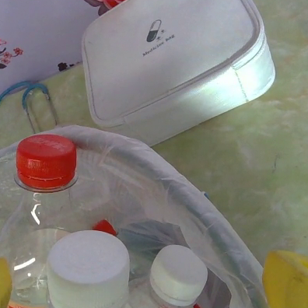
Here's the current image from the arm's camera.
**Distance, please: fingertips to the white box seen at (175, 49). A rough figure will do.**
about 14 inches

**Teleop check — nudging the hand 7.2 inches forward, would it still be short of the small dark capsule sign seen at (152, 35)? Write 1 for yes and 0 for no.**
1

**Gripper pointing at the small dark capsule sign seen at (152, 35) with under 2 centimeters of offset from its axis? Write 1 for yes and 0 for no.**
0

